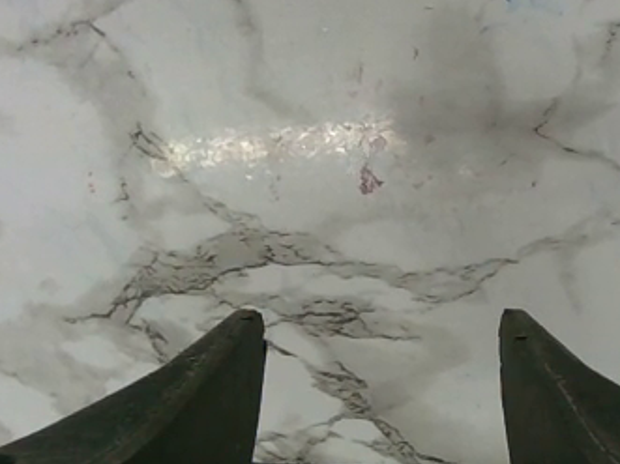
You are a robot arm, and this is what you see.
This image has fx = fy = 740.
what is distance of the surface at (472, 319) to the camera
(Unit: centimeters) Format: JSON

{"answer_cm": 22.3}

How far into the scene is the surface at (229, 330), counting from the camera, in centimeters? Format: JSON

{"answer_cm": 13.5}

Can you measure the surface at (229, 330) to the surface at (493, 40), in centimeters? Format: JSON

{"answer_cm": 10.5}

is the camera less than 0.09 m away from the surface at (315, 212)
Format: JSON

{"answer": false}

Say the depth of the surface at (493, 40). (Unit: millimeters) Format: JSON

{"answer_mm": 187}

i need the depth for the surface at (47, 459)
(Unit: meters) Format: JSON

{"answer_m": 0.081}

